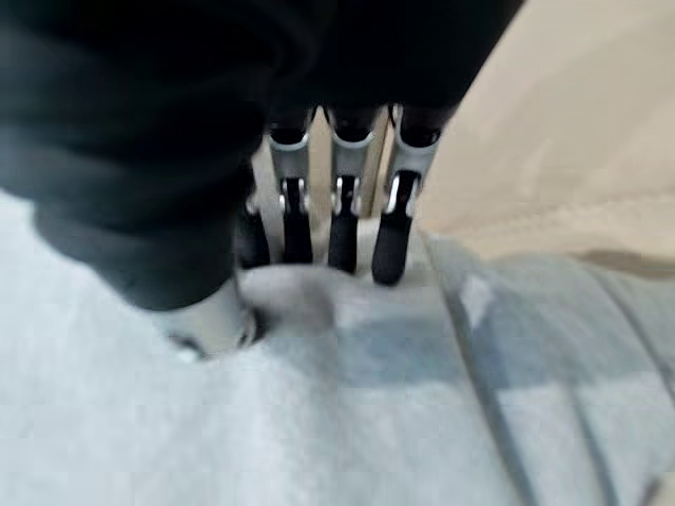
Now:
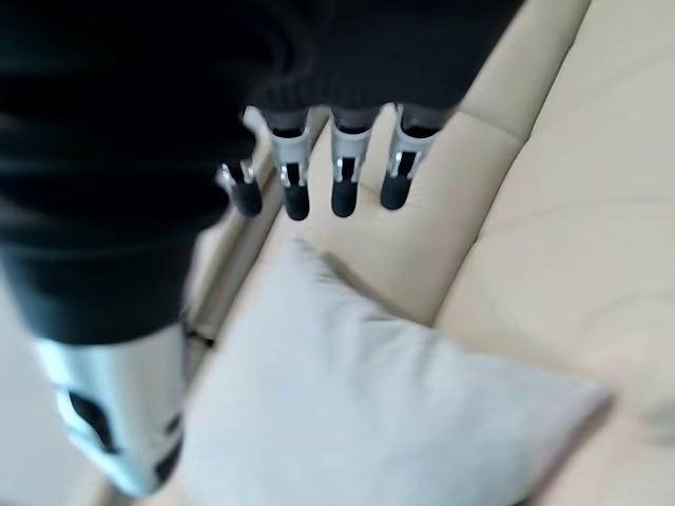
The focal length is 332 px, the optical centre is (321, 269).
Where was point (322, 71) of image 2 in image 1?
on the gripper
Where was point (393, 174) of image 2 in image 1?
on the gripper
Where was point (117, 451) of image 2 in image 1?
on the gripper
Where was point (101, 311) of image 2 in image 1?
on the gripper
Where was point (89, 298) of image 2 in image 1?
on the gripper
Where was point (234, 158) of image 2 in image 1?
on the gripper
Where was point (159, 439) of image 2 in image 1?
on the gripper
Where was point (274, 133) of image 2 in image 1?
on the gripper
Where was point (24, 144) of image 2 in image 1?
on the gripper
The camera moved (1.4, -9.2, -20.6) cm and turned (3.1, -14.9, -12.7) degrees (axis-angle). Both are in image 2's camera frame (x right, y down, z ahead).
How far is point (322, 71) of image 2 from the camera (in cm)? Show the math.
Match in image 1: it moves with the camera, so can't triangulate
Estimated depth ≈ 6.9 cm
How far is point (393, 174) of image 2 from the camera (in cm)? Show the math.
Match in image 1: it moves with the camera, so can't triangulate
Estimated depth ≈ 15.3 cm
